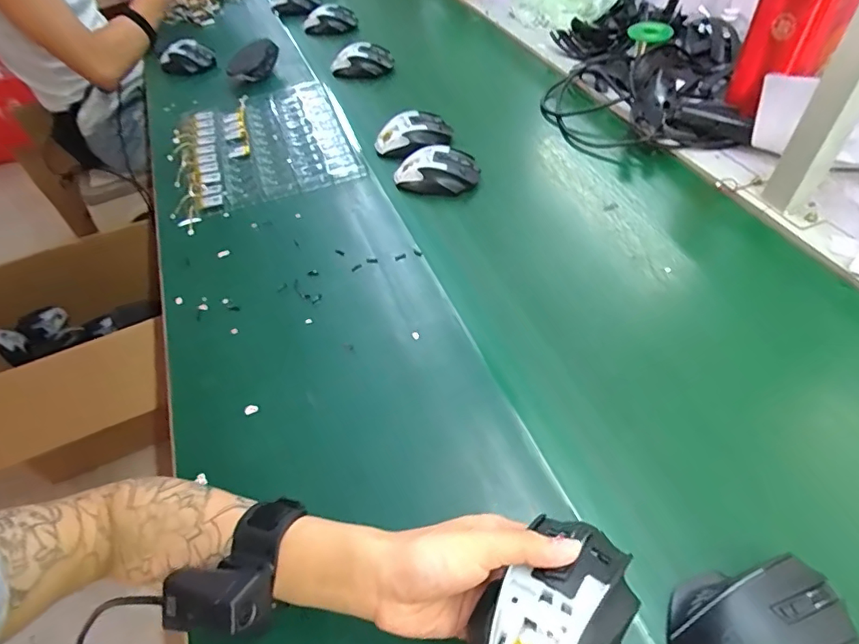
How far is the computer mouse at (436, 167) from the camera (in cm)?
70.4
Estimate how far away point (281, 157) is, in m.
0.772
